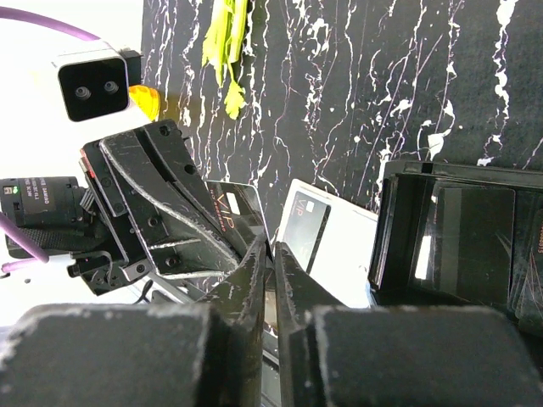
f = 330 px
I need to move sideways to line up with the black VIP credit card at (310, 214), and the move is 4.3 centimeters right.
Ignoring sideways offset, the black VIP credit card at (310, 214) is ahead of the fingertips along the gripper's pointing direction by 15.8 centimeters.
